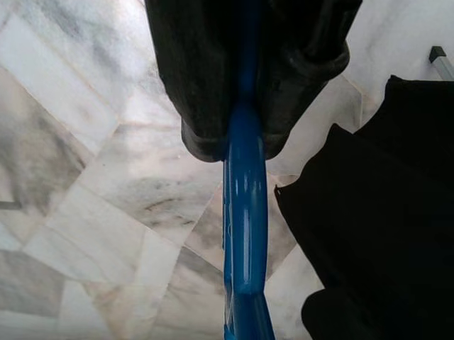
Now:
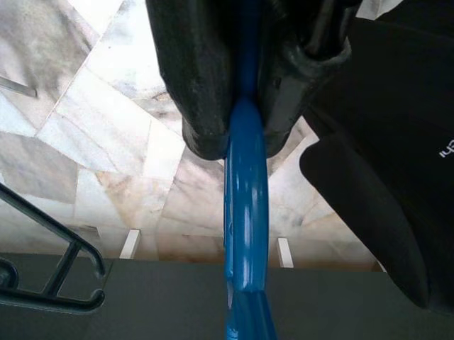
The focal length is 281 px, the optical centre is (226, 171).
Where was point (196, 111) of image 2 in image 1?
on the gripper
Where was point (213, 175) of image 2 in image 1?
[209, 279]
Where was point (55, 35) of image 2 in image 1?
[50, 156]
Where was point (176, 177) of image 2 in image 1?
[170, 283]
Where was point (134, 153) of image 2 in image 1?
[126, 262]
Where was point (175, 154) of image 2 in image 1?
[169, 260]
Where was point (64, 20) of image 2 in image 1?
[59, 144]
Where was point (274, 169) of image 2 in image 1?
[273, 270]
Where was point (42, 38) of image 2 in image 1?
[36, 160]
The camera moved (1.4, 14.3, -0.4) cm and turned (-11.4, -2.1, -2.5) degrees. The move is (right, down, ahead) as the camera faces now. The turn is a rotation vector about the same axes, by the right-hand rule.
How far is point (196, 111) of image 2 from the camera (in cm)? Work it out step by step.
In image 1: it moves with the camera, so can't triangulate
Depth: about 6.8 cm
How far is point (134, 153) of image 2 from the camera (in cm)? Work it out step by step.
In image 1: (126, 262)
Lens distortion: small
Corrected for the turn = (126, 262) rotated by (11.4, 2.1, 2.5) degrees = (139, 199)
Shift in y = 199 - 153 = 46 px
Pixels from centre = 199 - 171 = 28 px
Depth = (focal length * move down - pixels from centre * move ahead) / shift = (281 * 14.3 - 28 * (-0.4)) / 46 = (4018.3 - (-11.2)) / 46 = 4029.5 / 46 = 87.6 cm
